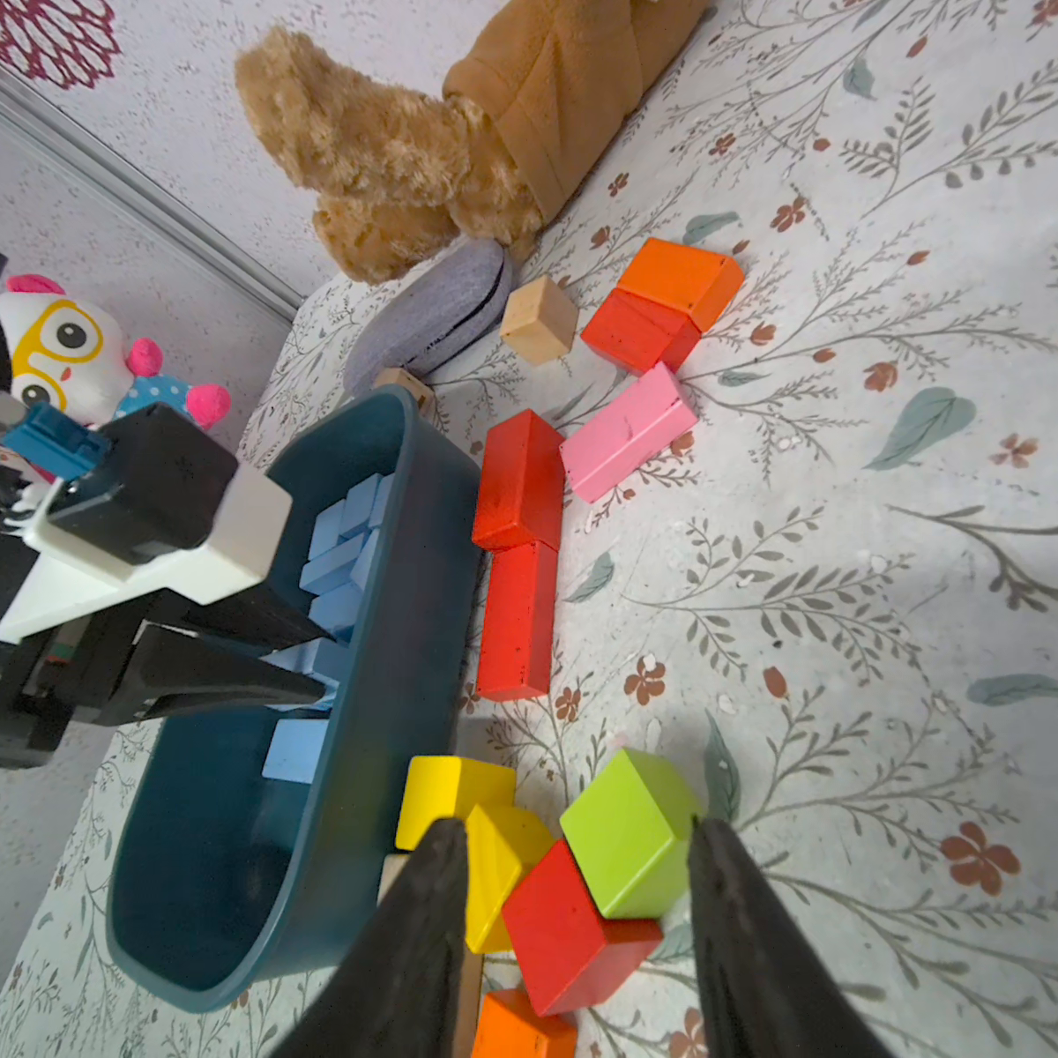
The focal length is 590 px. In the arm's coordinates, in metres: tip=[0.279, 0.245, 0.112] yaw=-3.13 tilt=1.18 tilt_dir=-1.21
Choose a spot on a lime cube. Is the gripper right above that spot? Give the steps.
Lime cube: pixel (630, 835)
Where the gripper would land: (817, 894)
Error right in the picture ≈ -0.038 m
Error up in the picture ≈ 0.013 m
Picture right, in the arm's axes = (cos(yaw), sin(yaw)) = (cos(-3.13), sin(-3.13)) = (-1.000, -0.012)
Picture up, in the arm's axes = (-sin(yaw), cos(yaw)) = (0.012, -1.000)
Move = error right × picture right + error up × picture up = -0.038 × (-1.000, -0.012) + 0.013 × (0.012, -1.000) = (0.038, -0.013) m
Target = tip + move = (0.279, 0.245) + (0.038, -0.013) = (0.317, 0.232) m
Length of the move = √(0.038² + (-0.013)²) = 0.040 m
Lined up (within 0.02 m)? 0.040 ≥ 0.02, so no
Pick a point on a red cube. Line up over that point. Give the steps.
Red cube: pixel (577, 924)
Where the gripper would land: (817, 894)
Error right in the picture ≈ -0.056 m
Error up in the picture ≈ -0.006 m
Picture right, in the arm's axes = (cos(yaw), sin(yaw)) = (cos(-3.13), sin(-3.13)) = (-1.000, -0.012)
Picture up, in the arm's axes = (-sin(yaw), cos(yaw)) = (0.012, -1.000)
Move = error right × picture right + error up × picture up = -0.056 × (-1.000, -0.012) + (-0.006) × (0.012, -1.000) = (0.056, 0.007) m
Target = tip + move = (0.279, 0.245) + (0.056, 0.007) = (0.335, 0.252) m
Length of the move = √(0.056² + 0.007²) = 0.056 m
Lined up to begin with (within 0.02 m)? 0.056 ≥ 0.02, so no
